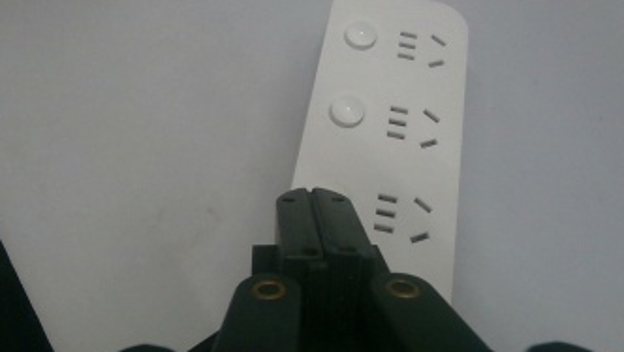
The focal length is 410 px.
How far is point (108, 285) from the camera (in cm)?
17.9
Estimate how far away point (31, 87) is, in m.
0.212
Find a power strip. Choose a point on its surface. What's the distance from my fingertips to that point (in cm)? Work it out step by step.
Where the fingertips would meet: at (296, 228), depth ~ 11.2 cm
Power strip: at (380, 155), depth ~ 16.9 cm
Forward = object depth - fingertip depth = 16.9 - 11.2 = 5.7 cm
Right of the fingertips ~ 4.0 cm
Down from the fingertips ~ -2.6 cm
Straight-line distance = sqrt(forward**2 + right**2 + down**2) = sqrt(5.7**2 + 4.0**2 + (-2.6)**2) = 7.4 cm
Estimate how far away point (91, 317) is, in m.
0.175
